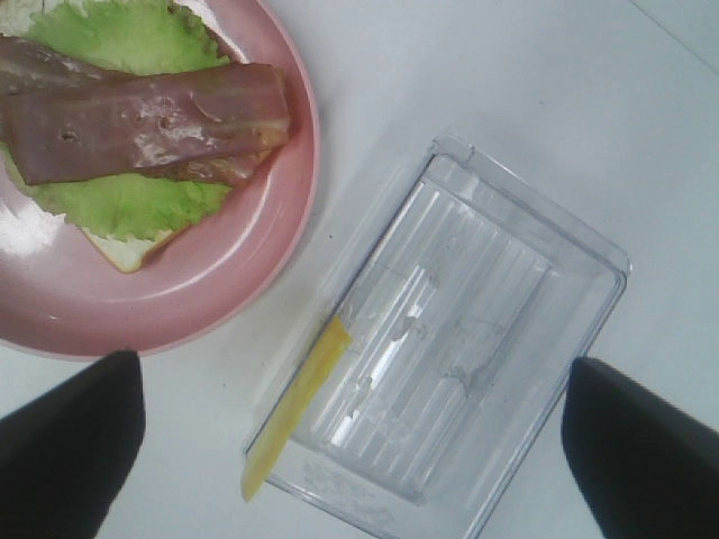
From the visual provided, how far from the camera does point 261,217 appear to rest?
0.305 meters

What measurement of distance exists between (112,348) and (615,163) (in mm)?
308

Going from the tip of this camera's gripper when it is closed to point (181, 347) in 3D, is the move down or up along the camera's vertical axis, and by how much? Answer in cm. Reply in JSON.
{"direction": "down", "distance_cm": 2.3}

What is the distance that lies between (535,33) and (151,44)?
21.6 centimetres

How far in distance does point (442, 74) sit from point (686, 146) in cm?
16.9

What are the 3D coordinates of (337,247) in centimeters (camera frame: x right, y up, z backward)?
(-1.3, 0.1, -32.2)

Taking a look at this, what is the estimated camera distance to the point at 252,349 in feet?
1.038

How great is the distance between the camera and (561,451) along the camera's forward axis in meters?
0.361

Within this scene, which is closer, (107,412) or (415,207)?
(107,412)

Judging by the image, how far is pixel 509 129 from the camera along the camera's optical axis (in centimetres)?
33.7

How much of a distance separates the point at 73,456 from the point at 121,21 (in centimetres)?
23.3

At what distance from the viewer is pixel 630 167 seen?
0.355m

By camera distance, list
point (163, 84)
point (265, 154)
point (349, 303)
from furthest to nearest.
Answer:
1. point (349, 303)
2. point (265, 154)
3. point (163, 84)

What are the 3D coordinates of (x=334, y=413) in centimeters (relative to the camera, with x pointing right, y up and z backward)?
(-1.5, -9.6, -32.8)

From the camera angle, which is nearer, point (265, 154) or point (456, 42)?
point (265, 154)

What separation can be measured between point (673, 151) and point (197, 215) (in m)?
0.295

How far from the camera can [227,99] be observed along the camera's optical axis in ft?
0.890

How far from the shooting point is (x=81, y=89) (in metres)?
0.257

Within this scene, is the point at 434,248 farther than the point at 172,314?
Yes

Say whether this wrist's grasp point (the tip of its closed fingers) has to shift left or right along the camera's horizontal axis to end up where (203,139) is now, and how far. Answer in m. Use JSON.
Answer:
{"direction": "left", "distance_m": 0.075}

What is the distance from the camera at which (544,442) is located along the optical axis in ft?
1.176

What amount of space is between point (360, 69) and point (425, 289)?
0.433 ft

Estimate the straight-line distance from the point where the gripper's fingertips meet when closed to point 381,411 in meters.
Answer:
0.224

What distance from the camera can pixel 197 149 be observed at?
0.885 ft

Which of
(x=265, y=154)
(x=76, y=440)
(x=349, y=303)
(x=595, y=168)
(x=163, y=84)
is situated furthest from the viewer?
(x=595, y=168)

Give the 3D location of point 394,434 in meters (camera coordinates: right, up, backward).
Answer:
(0.021, -0.111, -0.337)

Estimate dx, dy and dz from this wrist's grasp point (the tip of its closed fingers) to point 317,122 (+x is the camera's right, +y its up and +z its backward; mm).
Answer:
(-21, 94, -161)
